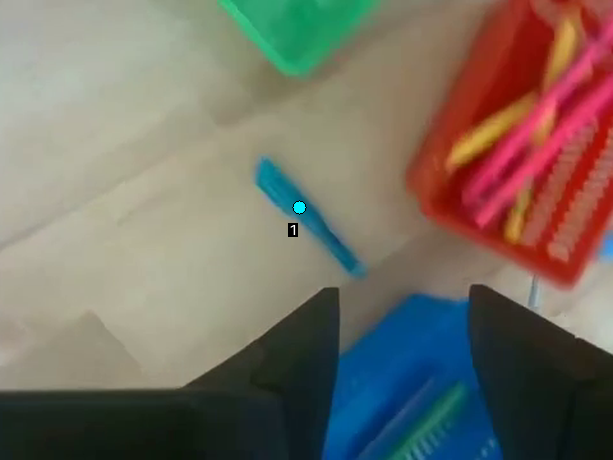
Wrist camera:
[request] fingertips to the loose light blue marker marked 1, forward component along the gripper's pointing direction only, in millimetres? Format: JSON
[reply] {"result_mm": 125}
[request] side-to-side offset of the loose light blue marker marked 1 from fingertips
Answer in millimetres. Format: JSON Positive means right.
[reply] {"right_mm": -48}
